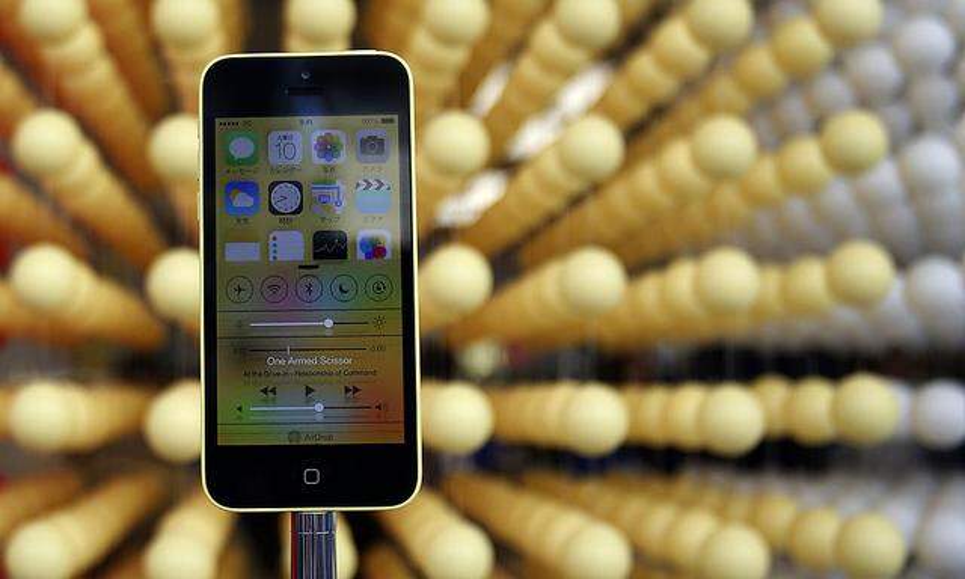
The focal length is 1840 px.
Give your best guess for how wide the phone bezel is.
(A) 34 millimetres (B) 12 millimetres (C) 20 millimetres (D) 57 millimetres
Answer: (D)
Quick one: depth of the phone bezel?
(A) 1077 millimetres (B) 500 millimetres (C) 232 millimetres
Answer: (B)
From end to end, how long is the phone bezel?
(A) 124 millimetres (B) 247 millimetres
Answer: (A)
